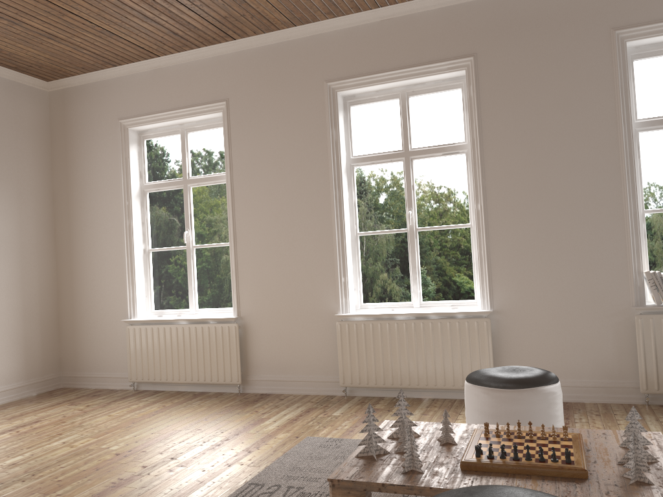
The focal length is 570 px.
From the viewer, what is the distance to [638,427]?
205cm

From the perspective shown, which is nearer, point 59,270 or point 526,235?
point 526,235

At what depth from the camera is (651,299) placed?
410 cm

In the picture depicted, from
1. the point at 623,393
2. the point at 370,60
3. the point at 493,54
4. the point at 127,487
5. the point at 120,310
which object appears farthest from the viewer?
the point at 120,310

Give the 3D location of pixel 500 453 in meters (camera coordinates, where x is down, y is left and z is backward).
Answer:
(0.77, -0.63, -2.15)

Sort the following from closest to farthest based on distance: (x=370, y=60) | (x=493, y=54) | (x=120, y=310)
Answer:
(x=493, y=54) → (x=370, y=60) → (x=120, y=310)

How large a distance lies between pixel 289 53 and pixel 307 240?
1.62 meters

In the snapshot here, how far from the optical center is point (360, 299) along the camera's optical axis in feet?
16.0

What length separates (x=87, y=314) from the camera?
18.7ft

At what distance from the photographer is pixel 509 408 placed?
294 cm

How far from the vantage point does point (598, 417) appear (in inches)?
145

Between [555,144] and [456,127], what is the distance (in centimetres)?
80

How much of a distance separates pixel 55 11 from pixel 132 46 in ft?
2.64

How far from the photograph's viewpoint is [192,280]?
5467 mm

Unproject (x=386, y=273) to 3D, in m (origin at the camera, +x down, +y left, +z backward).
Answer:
(0.21, -0.46, -4.82)

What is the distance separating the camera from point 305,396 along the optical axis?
476 centimetres

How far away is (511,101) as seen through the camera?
427 cm

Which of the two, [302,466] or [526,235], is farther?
[526,235]

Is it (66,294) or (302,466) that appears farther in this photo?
(66,294)

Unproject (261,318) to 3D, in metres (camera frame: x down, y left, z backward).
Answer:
(0.61, 0.61, -5.00)

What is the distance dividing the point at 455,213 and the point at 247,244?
181 cm

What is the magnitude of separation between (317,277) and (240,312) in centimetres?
80

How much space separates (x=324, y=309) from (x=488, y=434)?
99.5 inches
